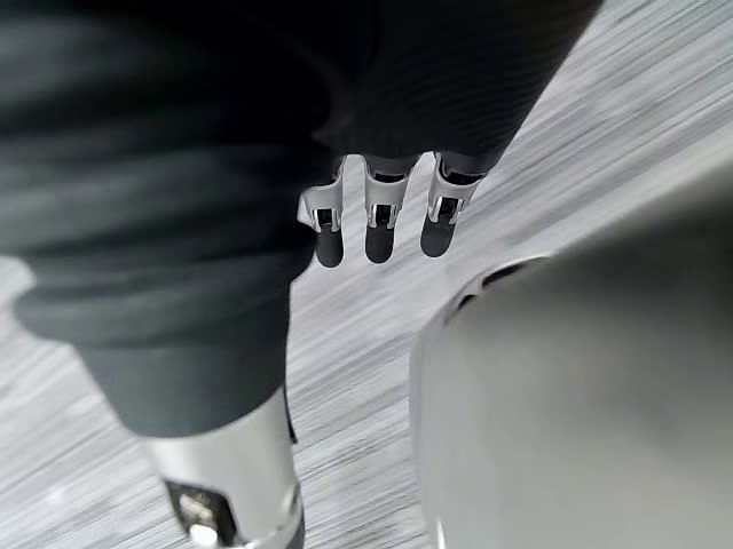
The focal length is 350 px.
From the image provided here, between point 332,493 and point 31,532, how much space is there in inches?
36.61

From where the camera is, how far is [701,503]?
11.2cm

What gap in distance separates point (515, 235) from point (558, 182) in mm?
98

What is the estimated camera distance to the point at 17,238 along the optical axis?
1.82 inches

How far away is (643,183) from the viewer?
48.3cm

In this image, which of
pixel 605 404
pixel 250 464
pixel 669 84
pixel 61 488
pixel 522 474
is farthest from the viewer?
pixel 61 488

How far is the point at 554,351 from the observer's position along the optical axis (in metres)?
0.119

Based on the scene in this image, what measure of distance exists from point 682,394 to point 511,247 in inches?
17.23

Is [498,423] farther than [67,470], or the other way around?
[67,470]

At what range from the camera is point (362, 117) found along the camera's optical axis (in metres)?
0.071

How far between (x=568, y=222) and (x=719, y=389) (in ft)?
1.463

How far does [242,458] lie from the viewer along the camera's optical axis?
66 mm

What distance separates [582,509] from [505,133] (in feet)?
0.449

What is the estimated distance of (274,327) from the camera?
0.064 m

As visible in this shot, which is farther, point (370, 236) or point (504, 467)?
point (370, 236)

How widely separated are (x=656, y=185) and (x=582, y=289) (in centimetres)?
49.8

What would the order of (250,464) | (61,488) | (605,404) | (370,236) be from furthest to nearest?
(61,488) > (370,236) > (605,404) > (250,464)

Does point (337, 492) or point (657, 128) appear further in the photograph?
point (337, 492)

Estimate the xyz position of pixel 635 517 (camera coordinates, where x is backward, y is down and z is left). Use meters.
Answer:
(-0.120, 0.080, -0.098)

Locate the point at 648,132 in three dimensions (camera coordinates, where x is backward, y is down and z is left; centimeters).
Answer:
(-48.7, -22.5, -41.7)

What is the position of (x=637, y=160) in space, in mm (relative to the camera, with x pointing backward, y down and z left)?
(-489, -184, -401)

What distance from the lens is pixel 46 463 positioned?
91.5 cm

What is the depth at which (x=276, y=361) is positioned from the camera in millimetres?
66
